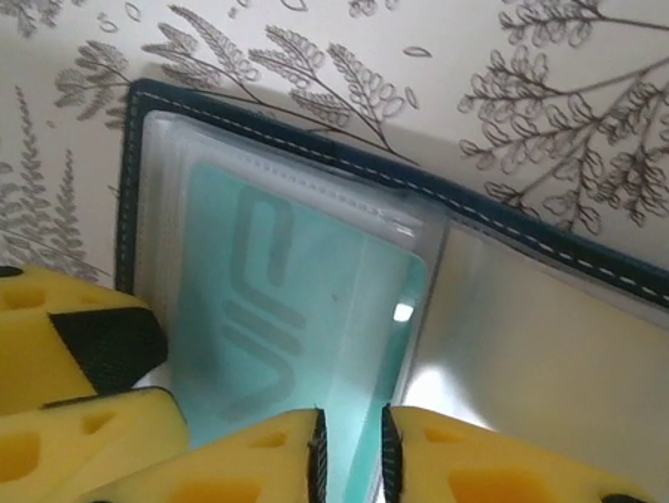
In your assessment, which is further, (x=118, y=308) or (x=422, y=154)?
(x=118, y=308)

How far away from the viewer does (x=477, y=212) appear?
0.10 metres

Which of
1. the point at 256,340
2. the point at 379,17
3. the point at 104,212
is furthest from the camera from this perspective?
the point at 104,212

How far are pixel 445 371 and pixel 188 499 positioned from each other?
0.06 meters

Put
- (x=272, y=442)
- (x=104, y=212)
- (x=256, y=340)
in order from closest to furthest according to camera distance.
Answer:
(x=272, y=442) → (x=256, y=340) → (x=104, y=212)

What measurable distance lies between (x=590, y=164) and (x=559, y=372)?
0.04m

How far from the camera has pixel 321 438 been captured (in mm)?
83

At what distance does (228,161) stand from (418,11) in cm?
4.8

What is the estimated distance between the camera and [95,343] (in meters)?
0.13

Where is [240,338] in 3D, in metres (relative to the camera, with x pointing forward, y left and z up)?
(0.127, 0.020, -0.019)

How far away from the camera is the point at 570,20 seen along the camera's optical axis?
8.6 centimetres

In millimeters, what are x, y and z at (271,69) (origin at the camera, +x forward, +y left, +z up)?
(119, 13, 38)

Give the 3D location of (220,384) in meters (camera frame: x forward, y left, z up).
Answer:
(0.135, 0.026, -0.030)

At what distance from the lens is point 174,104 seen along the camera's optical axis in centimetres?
13.3

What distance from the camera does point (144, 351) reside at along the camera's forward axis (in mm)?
139

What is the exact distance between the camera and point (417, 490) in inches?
2.61

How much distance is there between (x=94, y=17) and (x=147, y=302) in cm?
7.4

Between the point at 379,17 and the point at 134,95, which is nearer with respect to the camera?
the point at 379,17

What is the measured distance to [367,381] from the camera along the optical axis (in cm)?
11.2

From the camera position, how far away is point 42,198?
0.584 feet

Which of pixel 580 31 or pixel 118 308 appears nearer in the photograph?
pixel 580 31

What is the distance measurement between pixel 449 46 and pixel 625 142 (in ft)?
0.11

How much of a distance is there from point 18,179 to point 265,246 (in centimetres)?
11.0
